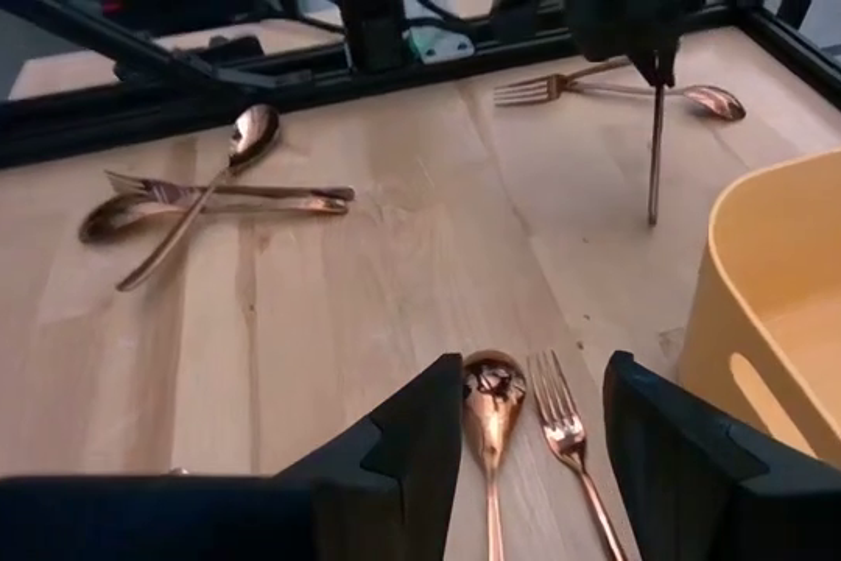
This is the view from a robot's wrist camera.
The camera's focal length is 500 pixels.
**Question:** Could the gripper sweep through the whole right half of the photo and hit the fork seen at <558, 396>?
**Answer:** yes

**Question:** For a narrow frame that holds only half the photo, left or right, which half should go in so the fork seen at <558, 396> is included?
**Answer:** right

